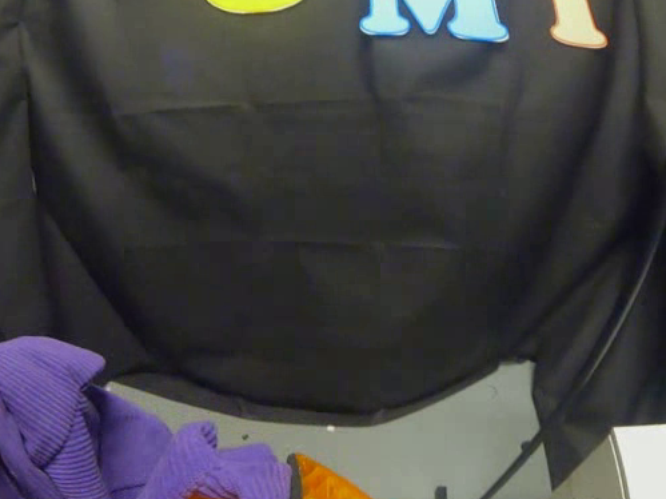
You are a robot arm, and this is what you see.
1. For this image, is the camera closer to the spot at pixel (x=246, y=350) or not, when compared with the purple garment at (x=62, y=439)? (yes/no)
no
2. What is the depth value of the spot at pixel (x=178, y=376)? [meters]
1.267 m
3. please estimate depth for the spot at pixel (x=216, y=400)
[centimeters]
121.1 cm
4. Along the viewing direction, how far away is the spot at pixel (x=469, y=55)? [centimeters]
87.7 cm
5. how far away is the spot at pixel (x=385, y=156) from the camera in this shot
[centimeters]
96.1 cm
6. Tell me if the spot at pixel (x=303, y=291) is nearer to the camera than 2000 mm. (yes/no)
yes
